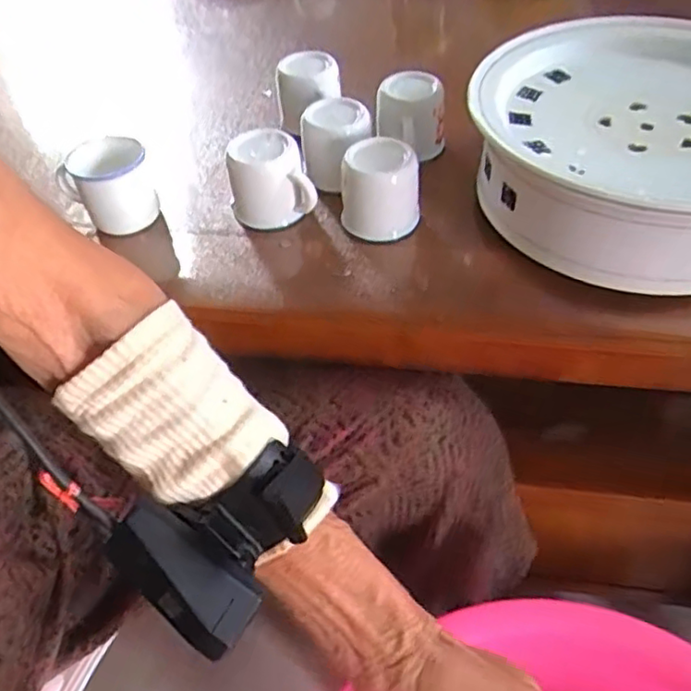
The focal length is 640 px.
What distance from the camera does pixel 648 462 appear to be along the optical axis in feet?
1.726

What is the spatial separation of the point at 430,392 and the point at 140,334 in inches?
7.49

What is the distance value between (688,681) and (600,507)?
17.8 centimetres

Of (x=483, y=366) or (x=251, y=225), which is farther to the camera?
(x=251, y=225)

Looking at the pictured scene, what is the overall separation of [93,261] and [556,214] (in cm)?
24.9

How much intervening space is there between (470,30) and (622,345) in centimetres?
63.9

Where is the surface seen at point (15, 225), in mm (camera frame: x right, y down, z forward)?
(-126, -46, 243)

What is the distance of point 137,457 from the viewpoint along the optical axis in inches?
11.42

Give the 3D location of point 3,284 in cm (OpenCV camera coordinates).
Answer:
(-13.2, -2.3, 24.4)

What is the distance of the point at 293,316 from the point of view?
1.314 feet

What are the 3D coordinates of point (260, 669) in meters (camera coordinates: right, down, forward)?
(-0.092, 0.352, 0.690)

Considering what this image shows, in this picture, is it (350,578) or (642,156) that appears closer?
(350,578)

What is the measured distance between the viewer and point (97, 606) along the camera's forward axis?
16.11 inches

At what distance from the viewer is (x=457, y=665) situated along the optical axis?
0.294 meters

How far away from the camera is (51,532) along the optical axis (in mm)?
378

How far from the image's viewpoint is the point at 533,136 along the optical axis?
400mm

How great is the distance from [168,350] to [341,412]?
0.133m

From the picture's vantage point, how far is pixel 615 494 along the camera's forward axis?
518 millimetres

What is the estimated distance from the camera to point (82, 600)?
0.409 m

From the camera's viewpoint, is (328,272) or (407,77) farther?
(407,77)

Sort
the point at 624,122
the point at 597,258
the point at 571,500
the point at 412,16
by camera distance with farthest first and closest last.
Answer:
the point at 412,16 → the point at 571,500 → the point at 624,122 → the point at 597,258

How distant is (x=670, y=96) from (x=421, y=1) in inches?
21.92

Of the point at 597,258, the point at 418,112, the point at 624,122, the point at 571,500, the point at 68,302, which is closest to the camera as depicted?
the point at 68,302
